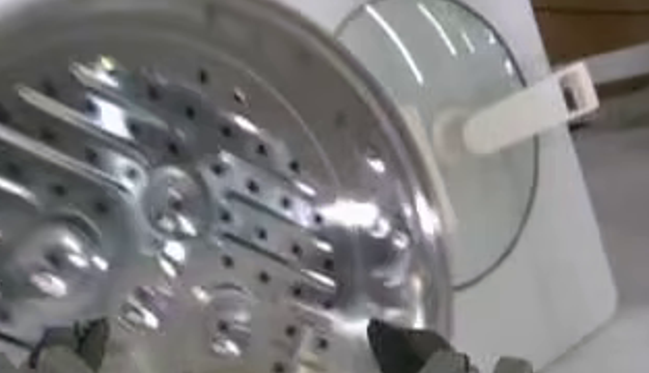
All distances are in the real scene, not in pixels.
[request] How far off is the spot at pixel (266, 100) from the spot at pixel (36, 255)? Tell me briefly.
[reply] Straight line: 162 mm.
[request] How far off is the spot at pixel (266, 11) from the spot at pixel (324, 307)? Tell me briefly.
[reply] Straight line: 188 mm.
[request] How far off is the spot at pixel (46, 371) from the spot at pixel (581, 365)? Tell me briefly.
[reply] Straight line: 667 mm.
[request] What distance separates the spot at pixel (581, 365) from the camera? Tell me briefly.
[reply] Roughly 728 mm from the viewpoint.
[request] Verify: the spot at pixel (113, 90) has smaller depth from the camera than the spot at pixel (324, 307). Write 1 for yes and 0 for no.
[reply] 1
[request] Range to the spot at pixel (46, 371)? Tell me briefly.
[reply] Approximately 157 mm.
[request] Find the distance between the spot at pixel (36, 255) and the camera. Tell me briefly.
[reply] The camera is 325 mm from the spot at pixel (36, 255).
